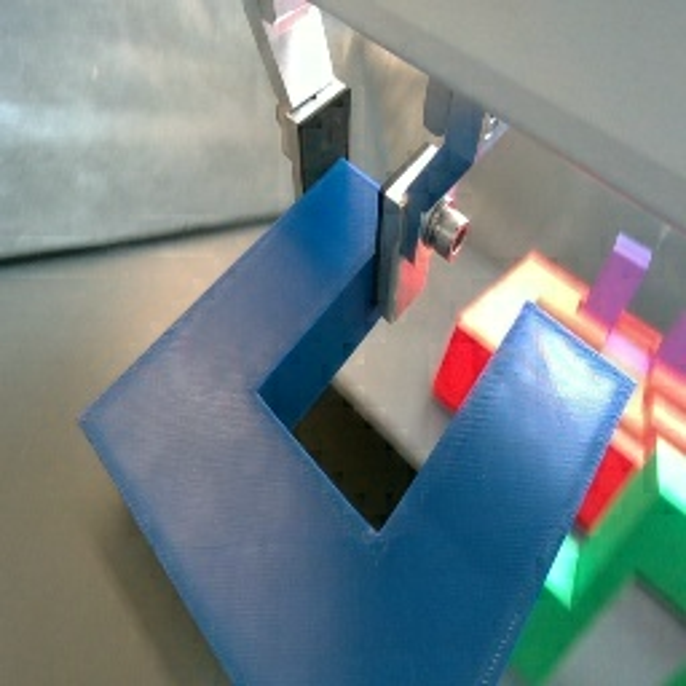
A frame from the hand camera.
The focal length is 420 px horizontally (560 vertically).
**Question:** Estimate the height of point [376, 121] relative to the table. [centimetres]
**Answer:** ~6.9 cm

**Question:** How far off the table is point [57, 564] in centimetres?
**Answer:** ~0.0 cm

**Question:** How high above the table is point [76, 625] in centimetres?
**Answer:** ~0.0 cm

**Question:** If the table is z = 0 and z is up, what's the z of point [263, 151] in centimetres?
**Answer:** ~4.3 cm

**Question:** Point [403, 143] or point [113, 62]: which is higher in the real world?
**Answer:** Point [113, 62]

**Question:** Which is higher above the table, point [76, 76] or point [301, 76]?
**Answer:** Point [301, 76]

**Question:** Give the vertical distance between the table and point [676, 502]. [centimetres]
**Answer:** ~9.8 cm

